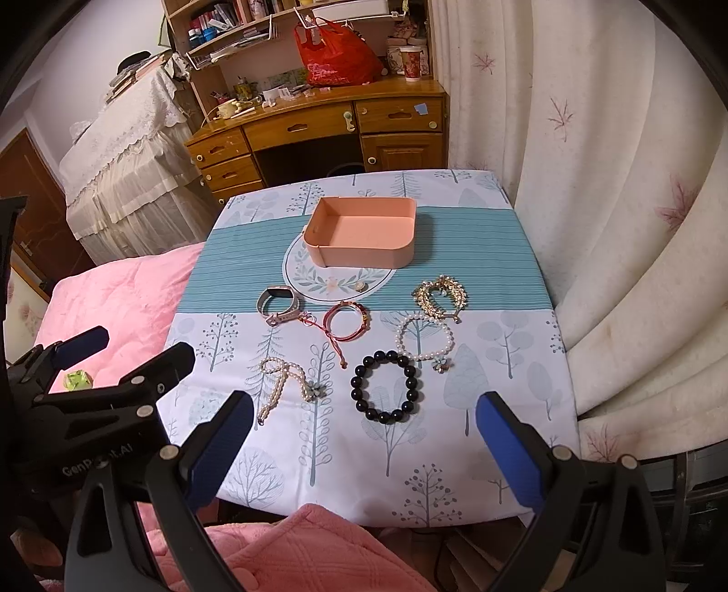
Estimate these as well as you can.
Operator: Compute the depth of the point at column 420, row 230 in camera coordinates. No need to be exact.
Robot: ~465 millimeters.
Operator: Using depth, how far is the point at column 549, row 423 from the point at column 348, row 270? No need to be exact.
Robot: ~371 millimeters.
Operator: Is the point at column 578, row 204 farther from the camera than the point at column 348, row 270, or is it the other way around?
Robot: The point at column 348, row 270.
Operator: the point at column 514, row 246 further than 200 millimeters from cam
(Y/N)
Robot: Y.
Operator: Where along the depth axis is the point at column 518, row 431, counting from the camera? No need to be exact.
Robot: ~80 millimeters.
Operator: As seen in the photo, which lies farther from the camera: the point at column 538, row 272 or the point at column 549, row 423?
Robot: The point at column 538, row 272.
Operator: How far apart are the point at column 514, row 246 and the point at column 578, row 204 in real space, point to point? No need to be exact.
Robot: ~154 millimeters.
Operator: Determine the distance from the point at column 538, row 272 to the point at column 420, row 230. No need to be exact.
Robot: ~217 millimeters.
